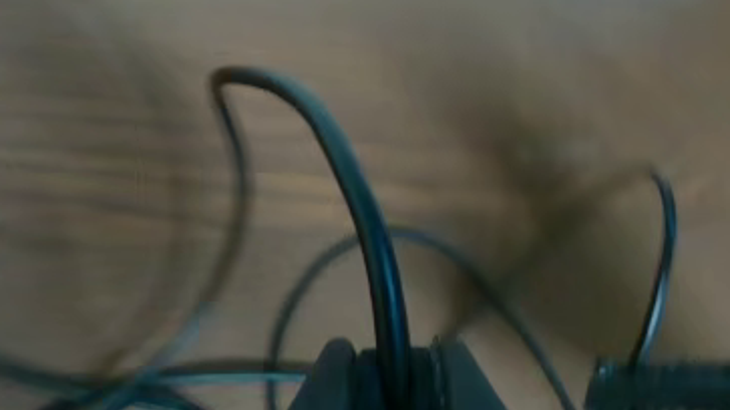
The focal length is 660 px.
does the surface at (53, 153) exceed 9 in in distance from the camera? Yes
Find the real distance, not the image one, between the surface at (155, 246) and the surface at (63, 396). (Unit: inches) In the real scene, the surface at (155, 246) and the surface at (63, 396) are separated by 2.9 in, point to point.
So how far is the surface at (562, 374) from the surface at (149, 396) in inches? From the surface at (562, 374) to the surface at (149, 396) it is 9.3 in.
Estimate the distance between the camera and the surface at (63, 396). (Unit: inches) The camera sees the surface at (63, 396) at a depth of 10.8 in.
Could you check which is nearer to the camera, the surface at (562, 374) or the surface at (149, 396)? The nearer to the camera, of the surface at (562, 374) and the surface at (149, 396), is the surface at (149, 396).
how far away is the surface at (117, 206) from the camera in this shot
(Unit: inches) The z-distance from the camera to the surface at (117, 206) is 12.2 in.
